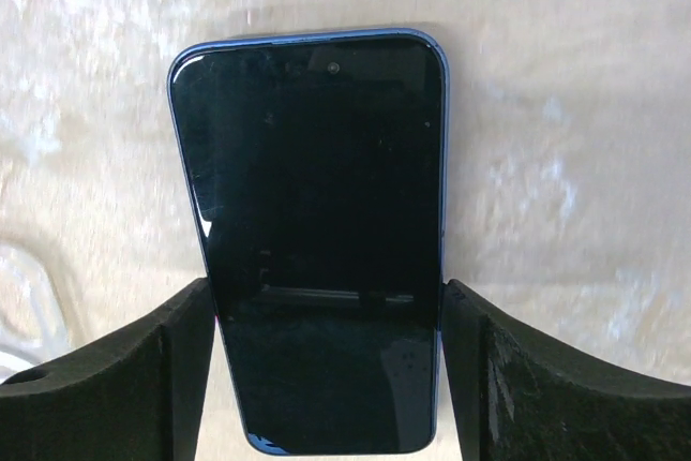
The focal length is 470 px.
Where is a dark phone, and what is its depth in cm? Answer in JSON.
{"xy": [311, 110], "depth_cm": 11.9}
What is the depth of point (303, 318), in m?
0.15
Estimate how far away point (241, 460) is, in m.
0.20
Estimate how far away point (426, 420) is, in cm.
16.2
